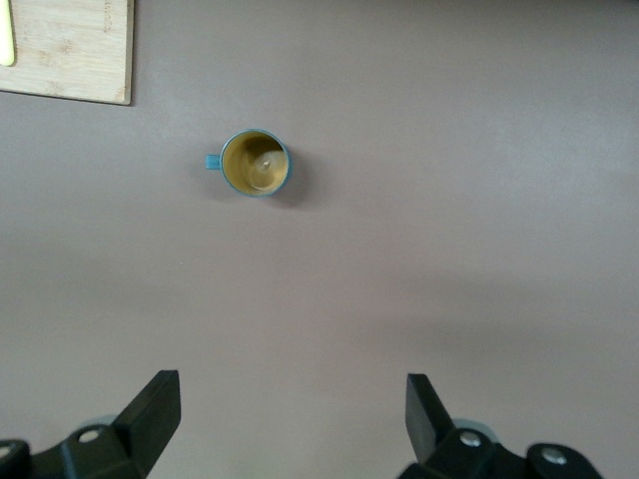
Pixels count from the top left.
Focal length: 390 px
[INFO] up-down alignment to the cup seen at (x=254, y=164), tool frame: up by 12.4cm
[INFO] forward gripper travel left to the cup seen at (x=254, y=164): 41.0cm
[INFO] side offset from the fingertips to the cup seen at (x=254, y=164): left by 8.3cm
